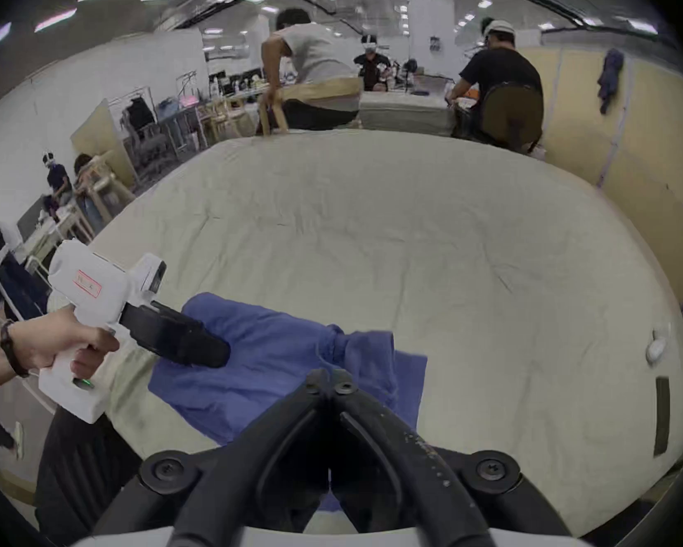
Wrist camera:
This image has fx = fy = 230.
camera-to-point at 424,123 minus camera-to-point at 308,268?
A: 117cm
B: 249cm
A
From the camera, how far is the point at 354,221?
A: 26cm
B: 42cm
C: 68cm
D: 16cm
B
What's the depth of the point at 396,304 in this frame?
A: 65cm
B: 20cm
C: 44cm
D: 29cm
D
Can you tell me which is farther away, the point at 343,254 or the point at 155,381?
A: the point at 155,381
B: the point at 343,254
B
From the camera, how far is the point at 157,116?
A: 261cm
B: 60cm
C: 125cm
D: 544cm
A
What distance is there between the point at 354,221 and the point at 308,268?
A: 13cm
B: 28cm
A
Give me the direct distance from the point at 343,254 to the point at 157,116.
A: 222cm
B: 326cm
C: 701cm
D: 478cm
D
